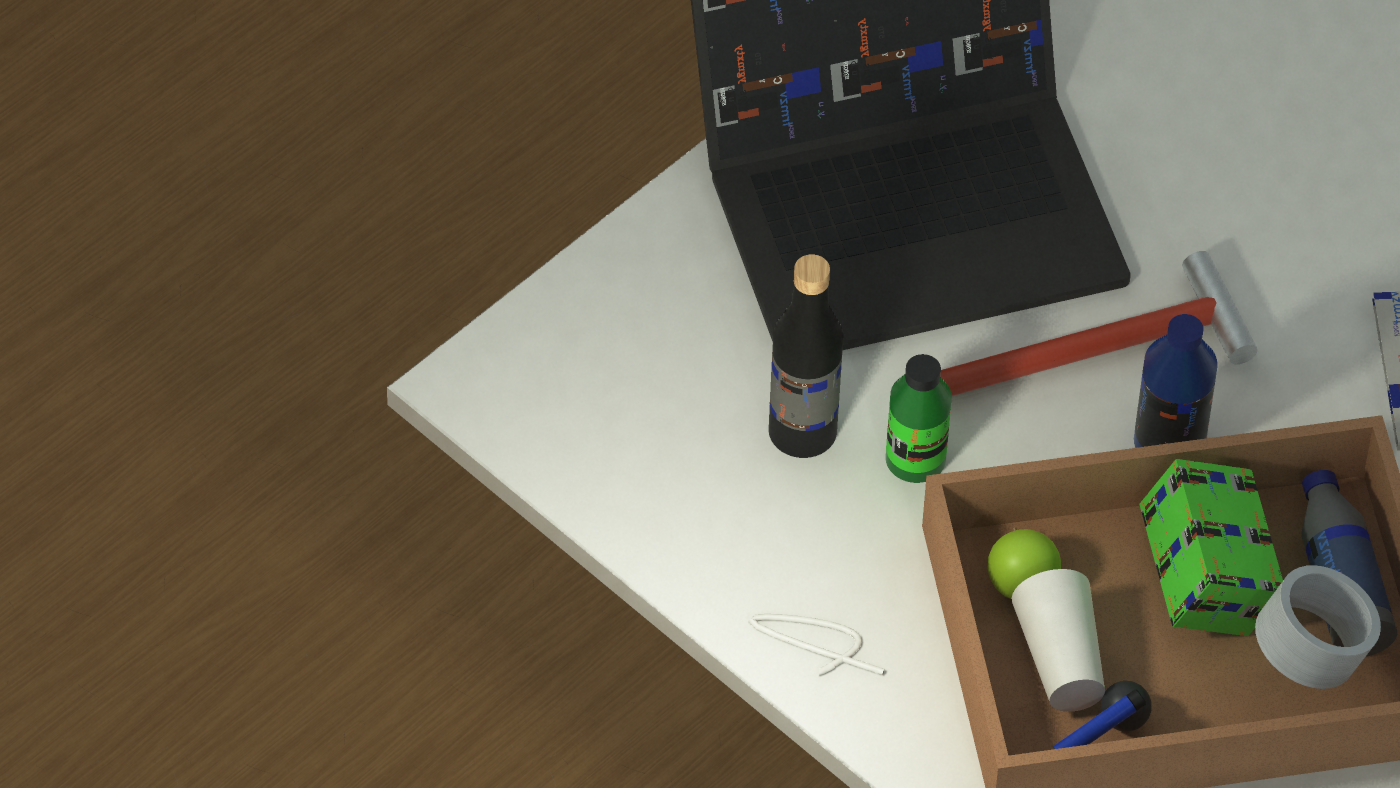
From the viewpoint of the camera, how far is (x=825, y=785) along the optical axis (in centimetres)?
575.2

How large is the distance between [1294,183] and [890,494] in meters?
0.51

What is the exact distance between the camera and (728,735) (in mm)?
5784

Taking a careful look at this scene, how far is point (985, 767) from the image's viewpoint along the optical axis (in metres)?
4.88

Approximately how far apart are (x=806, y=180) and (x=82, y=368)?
3.536 ft

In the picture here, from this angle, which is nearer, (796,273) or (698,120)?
(796,273)

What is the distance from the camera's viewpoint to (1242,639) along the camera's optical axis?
16.360ft

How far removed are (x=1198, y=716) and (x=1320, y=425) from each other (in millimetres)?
285

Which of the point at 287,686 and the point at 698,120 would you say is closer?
the point at 287,686

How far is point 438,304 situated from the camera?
6093 mm

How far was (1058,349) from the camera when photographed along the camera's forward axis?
513.9 cm

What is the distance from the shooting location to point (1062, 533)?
504.8cm

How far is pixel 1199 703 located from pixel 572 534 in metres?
0.56

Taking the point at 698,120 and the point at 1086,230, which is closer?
the point at 1086,230

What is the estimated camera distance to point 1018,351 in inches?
202.21

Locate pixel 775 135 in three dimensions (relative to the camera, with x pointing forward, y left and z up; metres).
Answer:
(5.265, -0.068, 0.232)

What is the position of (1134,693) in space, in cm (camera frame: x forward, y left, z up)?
(488.4, -36.2, -25.0)
